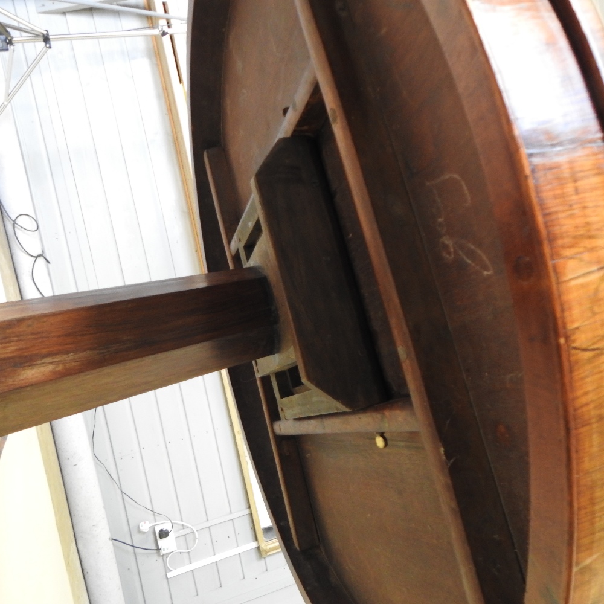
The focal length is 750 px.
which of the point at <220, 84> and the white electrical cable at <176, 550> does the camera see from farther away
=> The white electrical cable at <176, 550>
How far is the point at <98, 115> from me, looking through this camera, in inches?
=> Approximately 120.0 inches
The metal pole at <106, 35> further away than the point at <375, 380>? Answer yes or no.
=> Yes
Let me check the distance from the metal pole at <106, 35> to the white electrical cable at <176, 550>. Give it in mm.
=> Approximately 1972 millimeters
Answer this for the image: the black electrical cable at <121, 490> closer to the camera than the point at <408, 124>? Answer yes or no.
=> No
